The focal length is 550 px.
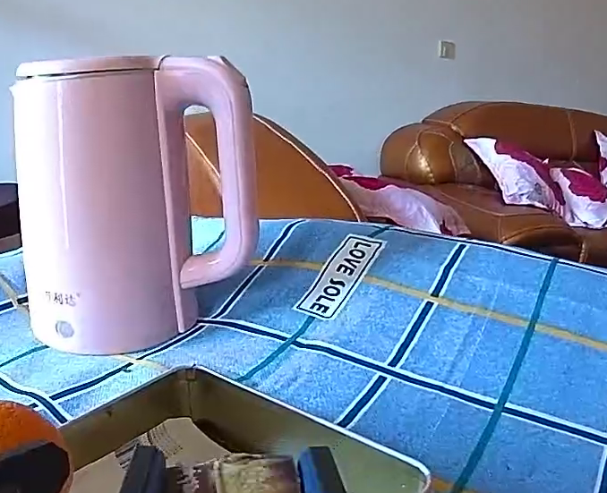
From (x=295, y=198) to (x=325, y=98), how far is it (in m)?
1.428

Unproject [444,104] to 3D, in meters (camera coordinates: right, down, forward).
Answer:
(0.742, -0.748, 2.742)

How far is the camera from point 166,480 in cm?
10.5

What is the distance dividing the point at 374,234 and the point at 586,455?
0.262 metres

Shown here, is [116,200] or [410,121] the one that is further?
[410,121]

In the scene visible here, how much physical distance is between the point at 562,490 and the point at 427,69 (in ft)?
8.756

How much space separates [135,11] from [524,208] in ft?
5.720

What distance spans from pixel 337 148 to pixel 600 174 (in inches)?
56.49

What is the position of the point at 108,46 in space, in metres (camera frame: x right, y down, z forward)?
(-0.768, -0.845, 2.064)

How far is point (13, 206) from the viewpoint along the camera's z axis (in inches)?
64.96

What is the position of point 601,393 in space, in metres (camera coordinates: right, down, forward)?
(0.196, 0.087, 0.310)

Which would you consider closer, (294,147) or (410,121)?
(294,147)

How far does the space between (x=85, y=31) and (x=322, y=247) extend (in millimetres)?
1983

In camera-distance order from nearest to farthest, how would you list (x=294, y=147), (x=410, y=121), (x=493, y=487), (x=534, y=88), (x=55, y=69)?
(x=493, y=487)
(x=55, y=69)
(x=294, y=147)
(x=410, y=121)
(x=534, y=88)

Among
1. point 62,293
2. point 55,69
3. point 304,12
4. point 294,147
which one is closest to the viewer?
point 55,69

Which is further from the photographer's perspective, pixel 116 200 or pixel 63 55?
pixel 63 55

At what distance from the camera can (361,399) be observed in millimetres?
330

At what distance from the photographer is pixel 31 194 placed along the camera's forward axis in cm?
36.5

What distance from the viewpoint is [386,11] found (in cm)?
249.8

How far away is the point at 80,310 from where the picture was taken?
37.0 centimetres

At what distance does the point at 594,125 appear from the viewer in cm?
285.4

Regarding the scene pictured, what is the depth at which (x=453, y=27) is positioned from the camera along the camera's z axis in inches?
104.46

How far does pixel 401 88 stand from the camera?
2632 mm
